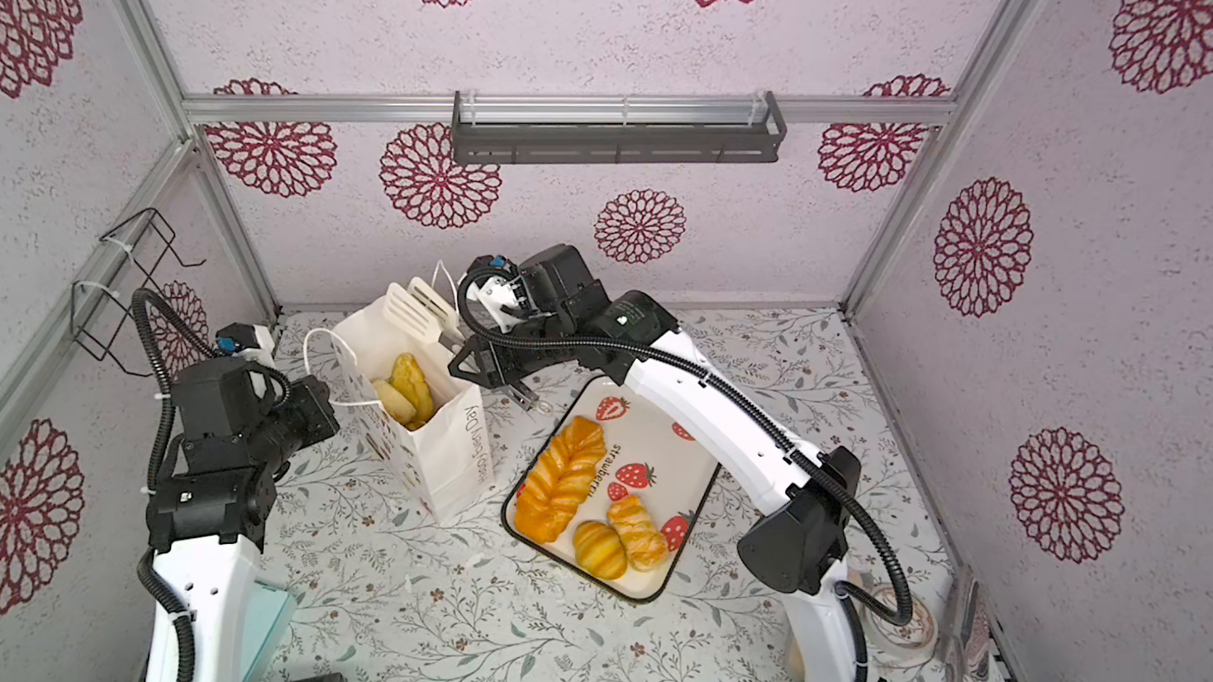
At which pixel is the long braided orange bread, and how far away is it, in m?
(555, 488), 0.955 m
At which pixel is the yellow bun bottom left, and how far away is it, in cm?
(600, 550), 87.4 cm
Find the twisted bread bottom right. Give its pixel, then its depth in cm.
(645, 546), 88.1 cm
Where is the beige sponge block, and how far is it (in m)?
(796, 670), 0.781 m
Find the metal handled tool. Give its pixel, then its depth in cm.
(965, 589), 86.3 cm
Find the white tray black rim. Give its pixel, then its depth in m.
(602, 488), 0.988 m
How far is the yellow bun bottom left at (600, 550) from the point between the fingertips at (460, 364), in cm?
33.7
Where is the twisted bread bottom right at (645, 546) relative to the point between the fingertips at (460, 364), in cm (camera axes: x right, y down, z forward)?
25.3, 26.0, 10.4
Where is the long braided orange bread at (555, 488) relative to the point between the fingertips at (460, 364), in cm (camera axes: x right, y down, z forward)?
12.6, 19.2, 17.8
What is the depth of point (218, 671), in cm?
41.9
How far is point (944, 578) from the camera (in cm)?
89.7
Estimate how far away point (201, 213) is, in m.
1.050
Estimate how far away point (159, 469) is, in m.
0.521
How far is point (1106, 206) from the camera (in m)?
0.726
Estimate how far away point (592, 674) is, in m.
0.812
